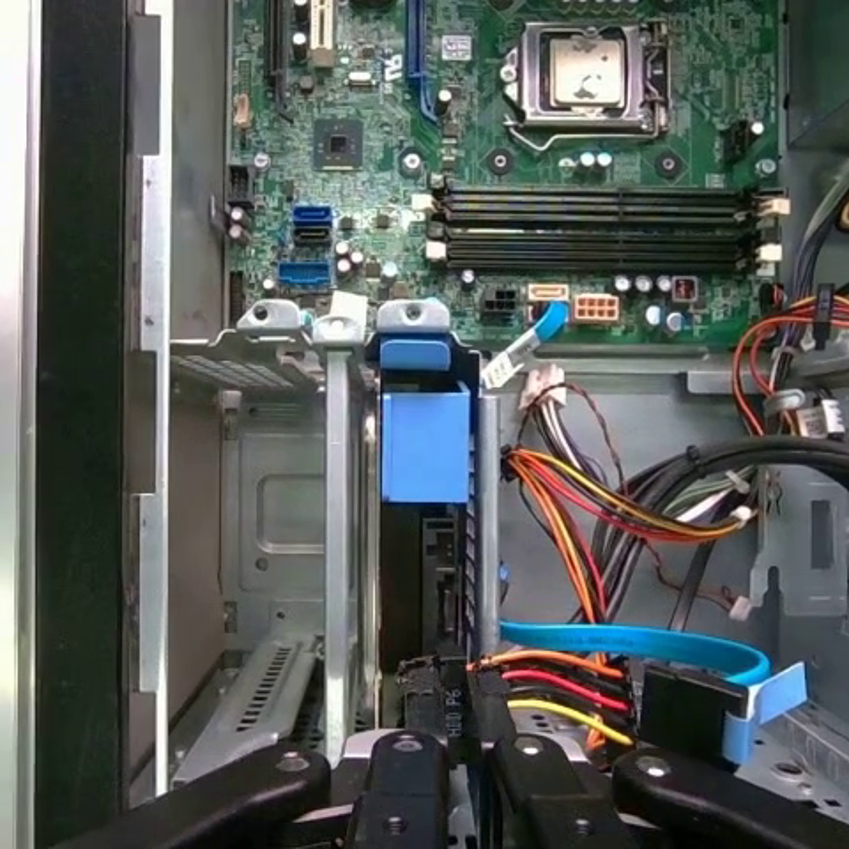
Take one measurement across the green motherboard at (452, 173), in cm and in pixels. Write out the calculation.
Actual size ≈ 23.9 cm
Edge pixels: (230, 173), (775, 173)
Size in the image = 775 − 230 = 545 px
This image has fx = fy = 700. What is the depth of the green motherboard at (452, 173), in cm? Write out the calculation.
Distance from the camera = focal length × actual size ÷ size in the image = 700 × 23.9 ÷ 545 = 30.7 cm
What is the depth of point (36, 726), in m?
0.148
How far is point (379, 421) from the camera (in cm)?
17.1
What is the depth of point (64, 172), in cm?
15.0
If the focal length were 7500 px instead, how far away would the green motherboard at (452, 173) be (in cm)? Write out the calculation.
Distance from the camera = focal length × actual size ÷ size in the image = 7500 × 23.9 ÷ 545 = 328.9 cm
